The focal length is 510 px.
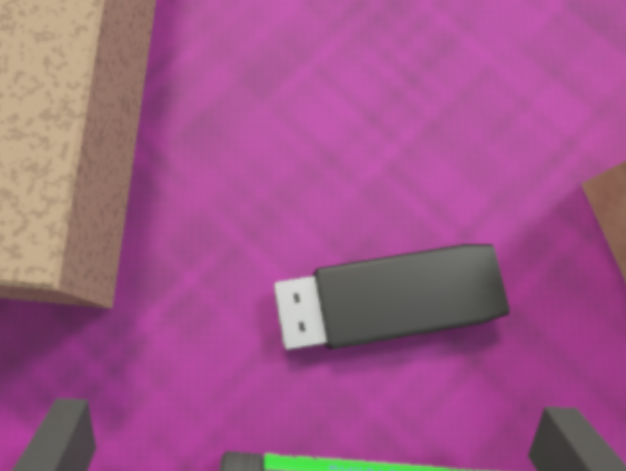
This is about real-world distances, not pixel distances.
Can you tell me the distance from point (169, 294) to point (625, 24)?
0.130 metres

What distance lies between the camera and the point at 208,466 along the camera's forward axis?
10.3 centimetres

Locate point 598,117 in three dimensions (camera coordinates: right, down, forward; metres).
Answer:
(0.068, -0.028, 0.133)

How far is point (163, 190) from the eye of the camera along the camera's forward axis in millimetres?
116

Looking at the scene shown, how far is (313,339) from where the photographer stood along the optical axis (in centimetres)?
10.6

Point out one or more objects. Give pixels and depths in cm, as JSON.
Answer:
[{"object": "plug", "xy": [392, 298], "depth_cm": 10.8}]

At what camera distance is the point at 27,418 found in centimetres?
10.1

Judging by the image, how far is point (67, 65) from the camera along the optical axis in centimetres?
8.5

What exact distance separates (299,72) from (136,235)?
5.6cm

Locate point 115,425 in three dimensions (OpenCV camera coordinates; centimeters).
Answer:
(-4.2, 4.1, 10.3)

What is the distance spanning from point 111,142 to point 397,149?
65 mm

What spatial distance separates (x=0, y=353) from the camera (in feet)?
0.338

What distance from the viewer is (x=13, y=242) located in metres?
0.077

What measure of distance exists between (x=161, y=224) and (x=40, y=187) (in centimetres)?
3.6

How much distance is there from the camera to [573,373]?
11.7cm
